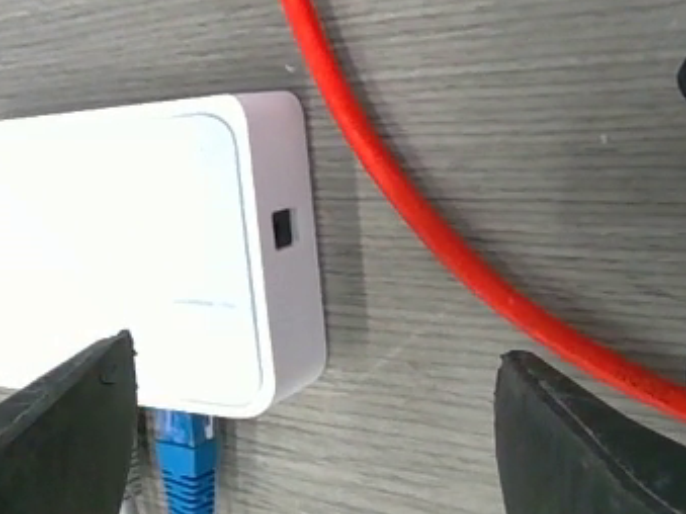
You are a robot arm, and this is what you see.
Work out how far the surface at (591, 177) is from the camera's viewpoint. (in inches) 6.5 in
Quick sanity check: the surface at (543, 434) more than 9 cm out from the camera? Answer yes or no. Yes
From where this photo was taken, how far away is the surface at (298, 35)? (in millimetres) 179 mm
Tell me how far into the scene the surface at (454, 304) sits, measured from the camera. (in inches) 7.2 in
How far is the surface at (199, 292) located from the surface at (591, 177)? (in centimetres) 8.4 cm
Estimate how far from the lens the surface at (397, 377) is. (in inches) 7.7 in
